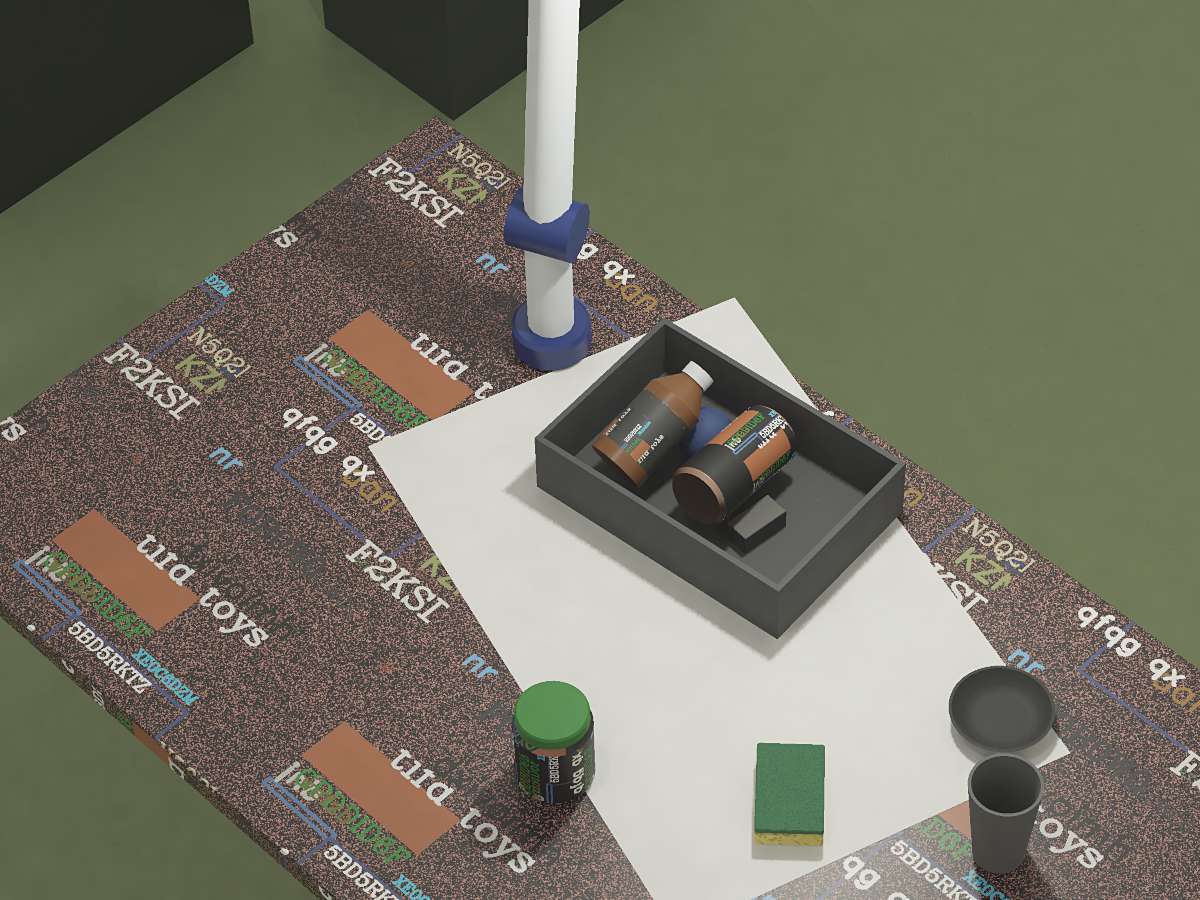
(1) If you stretched a string from the block located at (756, 524) straight to the surface at (972, 737), how long would it be? Round it. Answer in a sentence.
Solution: The vector from the block located at (756, 524) to the surface at (972, 737) has a length of 1 ft.
(2) I want to know how far the cup located at (1003, 810) is from the camera. Round it. Answer in a sentence.
Solution: The cup located at (1003, 810) sits 11 ft from the camera.
(3) How far apart, point to point, are the cup located at (1003, 810) and the surface at (747, 573)? Round it. Answer in a sentence.
Solution: A string stretched from the cup located at (1003, 810) to the surface at (747, 573) would measure 1 ft.
